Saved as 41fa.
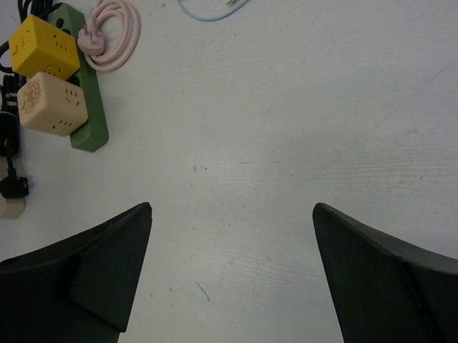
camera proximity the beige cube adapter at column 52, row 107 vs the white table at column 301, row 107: The white table.
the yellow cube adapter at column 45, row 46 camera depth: 357 mm.
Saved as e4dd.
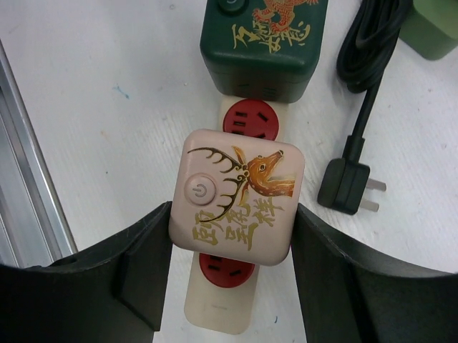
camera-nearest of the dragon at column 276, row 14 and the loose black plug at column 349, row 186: The dragon.
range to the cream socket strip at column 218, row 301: 167 mm.
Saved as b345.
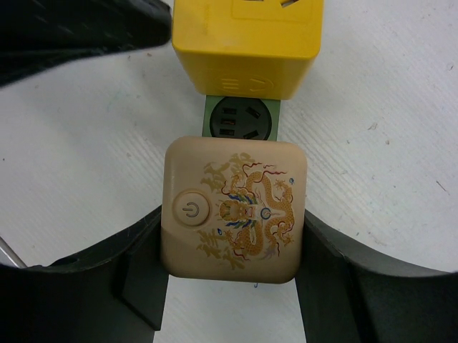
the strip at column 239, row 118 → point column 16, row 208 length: 194 mm.
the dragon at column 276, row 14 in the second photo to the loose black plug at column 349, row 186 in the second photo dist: 109 mm.
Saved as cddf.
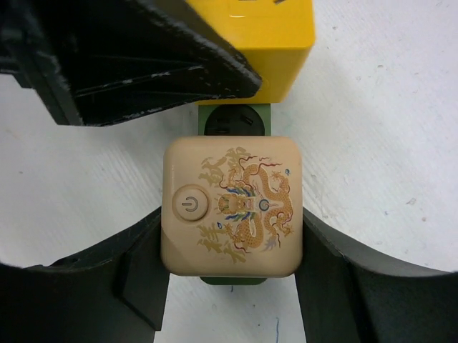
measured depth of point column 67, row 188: 204 mm.
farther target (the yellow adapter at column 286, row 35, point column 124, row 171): Point column 124, row 171.
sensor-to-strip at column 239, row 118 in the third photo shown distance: 172 mm.
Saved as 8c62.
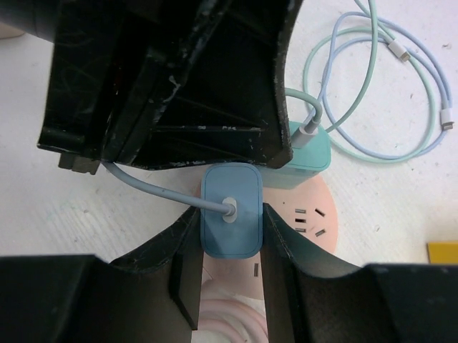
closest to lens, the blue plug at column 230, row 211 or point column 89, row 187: The blue plug at column 230, row 211.
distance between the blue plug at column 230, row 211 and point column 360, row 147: 163 mm.
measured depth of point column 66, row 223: 193 mm.
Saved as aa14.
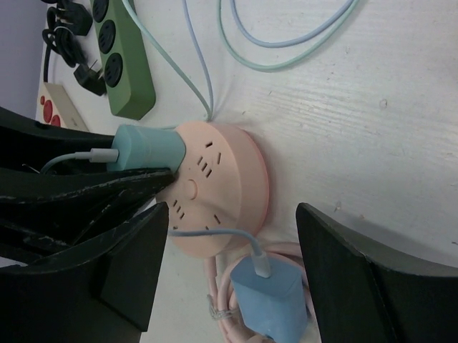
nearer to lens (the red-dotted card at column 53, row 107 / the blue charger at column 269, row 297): The blue charger.
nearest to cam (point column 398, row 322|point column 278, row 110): Point column 398, row 322.
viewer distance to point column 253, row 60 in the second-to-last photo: 76 mm.
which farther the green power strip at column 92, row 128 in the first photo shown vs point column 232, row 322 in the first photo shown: The green power strip at column 92, row 128 in the first photo shown.
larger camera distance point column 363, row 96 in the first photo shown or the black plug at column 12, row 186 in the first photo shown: The black plug at column 12, row 186 in the first photo shown.
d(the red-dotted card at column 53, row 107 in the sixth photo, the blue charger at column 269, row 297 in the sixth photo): 429 mm.
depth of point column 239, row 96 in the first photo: 302 mm.
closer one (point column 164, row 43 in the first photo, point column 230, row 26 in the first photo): Point column 230, row 26 in the first photo.
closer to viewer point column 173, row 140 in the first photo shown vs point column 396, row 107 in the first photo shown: Point column 396, row 107 in the first photo shown.
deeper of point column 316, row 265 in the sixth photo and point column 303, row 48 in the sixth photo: Point column 303, row 48 in the sixth photo.
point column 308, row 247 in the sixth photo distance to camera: 127 mm.
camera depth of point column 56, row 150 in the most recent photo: 184 mm.
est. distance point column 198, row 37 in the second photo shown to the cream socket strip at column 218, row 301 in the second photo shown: 195 mm.
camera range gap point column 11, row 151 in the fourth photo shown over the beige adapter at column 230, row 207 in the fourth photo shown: 95 mm.
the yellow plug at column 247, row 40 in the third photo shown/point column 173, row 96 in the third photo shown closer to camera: The yellow plug at column 247, row 40 in the third photo shown.
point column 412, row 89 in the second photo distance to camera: 206 mm.
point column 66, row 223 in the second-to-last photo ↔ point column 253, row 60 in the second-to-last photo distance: 181 mm.
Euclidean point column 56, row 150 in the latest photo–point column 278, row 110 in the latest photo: 153 mm.
